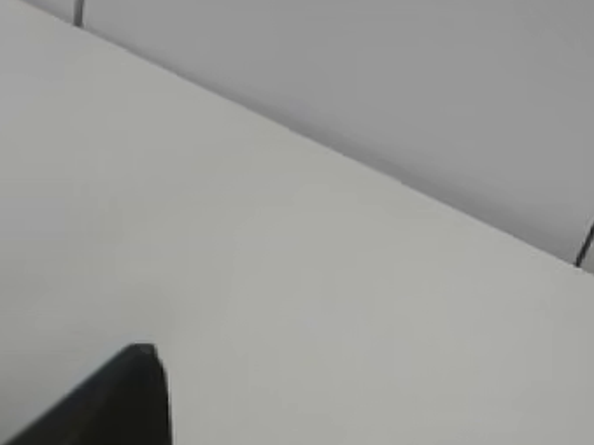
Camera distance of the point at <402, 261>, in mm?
490 mm.
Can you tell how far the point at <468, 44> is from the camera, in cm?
51.4 cm.
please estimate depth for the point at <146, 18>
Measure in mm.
627 mm.
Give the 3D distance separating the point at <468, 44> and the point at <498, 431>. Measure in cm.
24.1 cm.
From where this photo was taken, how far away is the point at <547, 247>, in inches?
21.4 in.
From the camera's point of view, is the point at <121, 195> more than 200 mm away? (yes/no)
Yes.
